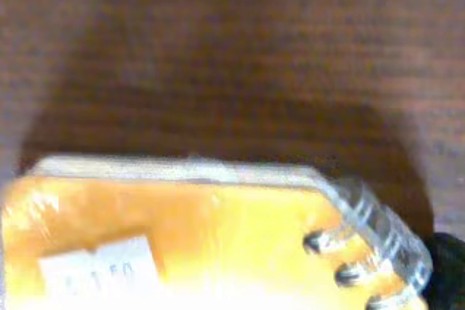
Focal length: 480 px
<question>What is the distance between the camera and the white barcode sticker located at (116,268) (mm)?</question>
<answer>86</answer>
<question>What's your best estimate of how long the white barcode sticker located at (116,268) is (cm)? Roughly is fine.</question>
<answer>2</answer>
